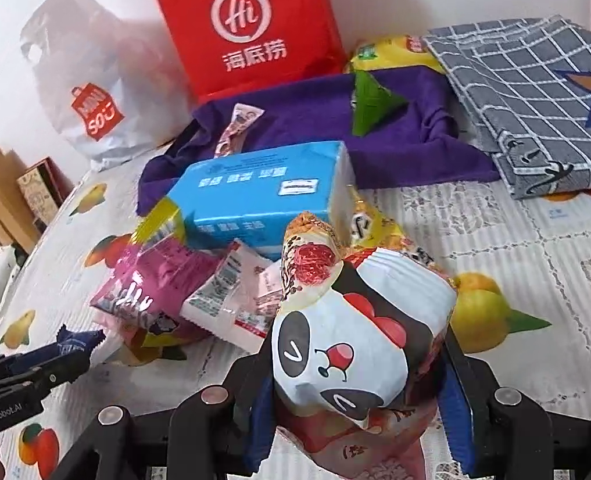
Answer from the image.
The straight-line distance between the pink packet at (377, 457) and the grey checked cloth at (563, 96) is 41.2 cm.
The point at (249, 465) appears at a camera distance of 6.7 cm.
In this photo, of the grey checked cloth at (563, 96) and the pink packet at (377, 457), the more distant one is the grey checked cloth.
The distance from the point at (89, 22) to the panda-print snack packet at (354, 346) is 57.2 cm.
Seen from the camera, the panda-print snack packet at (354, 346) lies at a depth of 8.2 cm.
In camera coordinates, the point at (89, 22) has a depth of 39.6 cm.
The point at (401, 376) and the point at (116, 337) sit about 27.4 cm from each other.
